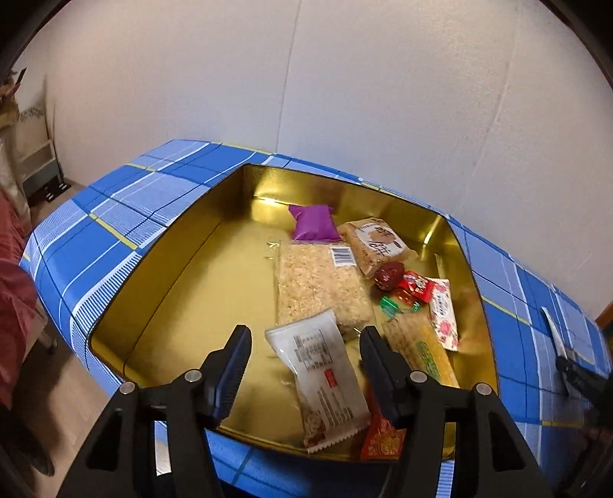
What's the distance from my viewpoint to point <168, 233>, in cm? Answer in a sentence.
In camera coordinates, point <168, 233> has a depth of 17.3 cm.

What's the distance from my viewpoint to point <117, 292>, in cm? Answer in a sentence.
In camera coordinates, point <117, 292> has a depth of 12.3 cm.

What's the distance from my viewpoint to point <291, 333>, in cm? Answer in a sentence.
In camera coordinates, point <291, 333> has a depth of 14.6 cm.

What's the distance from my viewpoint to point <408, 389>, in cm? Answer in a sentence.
In camera coordinates, point <408, 389> has a depth of 6.9 cm.

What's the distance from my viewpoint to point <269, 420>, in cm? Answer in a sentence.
In camera coordinates, point <269, 420> has a depth of 13.7 cm.

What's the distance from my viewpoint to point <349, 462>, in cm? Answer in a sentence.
In camera coordinates, point <349, 462> has a depth of 8.3 cm.

